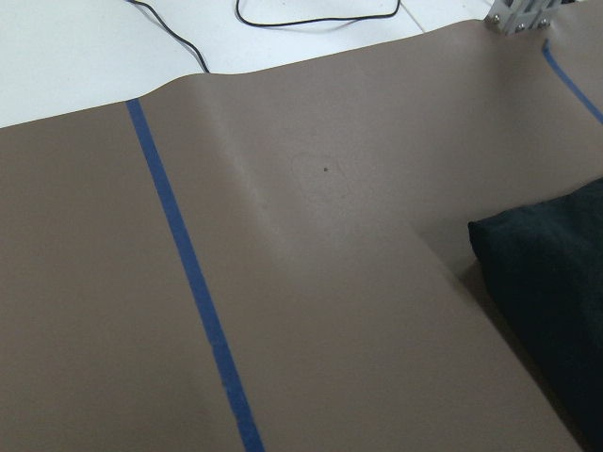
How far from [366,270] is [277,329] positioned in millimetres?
75

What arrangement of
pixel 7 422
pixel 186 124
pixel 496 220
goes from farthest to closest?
pixel 186 124
pixel 496 220
pixel 7 422

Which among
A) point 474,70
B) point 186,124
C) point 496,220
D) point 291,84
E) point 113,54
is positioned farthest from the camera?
point 113,54

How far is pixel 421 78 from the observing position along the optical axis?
40.8 cm

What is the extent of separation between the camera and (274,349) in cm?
27.3

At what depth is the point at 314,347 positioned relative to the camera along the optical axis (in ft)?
0.909

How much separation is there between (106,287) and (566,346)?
302mm

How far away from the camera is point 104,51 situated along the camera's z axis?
52.0 cm

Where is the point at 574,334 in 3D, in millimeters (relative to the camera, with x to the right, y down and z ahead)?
(182, 71, 293)

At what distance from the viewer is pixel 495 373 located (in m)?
0.283

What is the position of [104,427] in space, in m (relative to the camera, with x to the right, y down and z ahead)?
(-0.109, 0.110, 0.241)

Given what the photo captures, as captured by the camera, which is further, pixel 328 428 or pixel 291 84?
pixel 291 84

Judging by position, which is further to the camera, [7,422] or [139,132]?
[139,132]

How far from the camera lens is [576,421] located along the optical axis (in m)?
0.273

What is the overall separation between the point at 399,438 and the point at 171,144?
0.258 metres

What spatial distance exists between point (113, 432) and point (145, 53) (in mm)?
440

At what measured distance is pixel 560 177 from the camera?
37.2 centimetres

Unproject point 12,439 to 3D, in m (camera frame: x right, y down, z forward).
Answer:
(-0.155, 0.113, 0.233)

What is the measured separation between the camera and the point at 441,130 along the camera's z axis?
14.98 inches

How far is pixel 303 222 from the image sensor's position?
12.58 inches

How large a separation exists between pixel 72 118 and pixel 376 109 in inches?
9.74

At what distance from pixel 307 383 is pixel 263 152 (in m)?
0.177

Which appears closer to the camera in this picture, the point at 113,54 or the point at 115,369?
the point at 115,369
